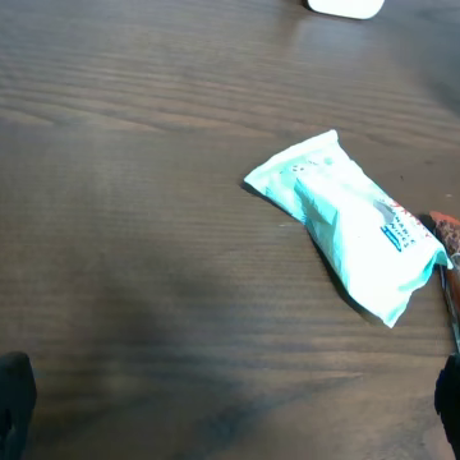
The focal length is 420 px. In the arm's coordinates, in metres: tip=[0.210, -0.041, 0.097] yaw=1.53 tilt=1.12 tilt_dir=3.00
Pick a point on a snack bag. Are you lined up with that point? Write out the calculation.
Snack bag: pixel (381, 249)
Going straight down, the gripper lands at: (180, 456)
Gap right in the image ≈ 0.100 m
Gap up in the image ≈ 0.100 m
Image right, in the arm's axes = (cos(yaw), sin(yaw)) = (cos(1.53), sin(1.53)) = (0.041, 0.999)
Image up, in the arm's axes = (-sin(yaw), cos(yaw)) = (-0.999, 0.041)
Move = gap right × image right + gap up × image up = 0.100 × (0.041, 0.999) + 0.100 × (-0.999, 0.041) = (-0.096, 0.104) m
New position = tip + move = (0.210, -0.041) + (-0.096, 0.104) = (0.114, 0.063) m
Length of the move = √((-0.096)² + 0.104²) = 0.142 m
Lined up (within 0.02 m)? 0.142 ≥ 0.02, so no
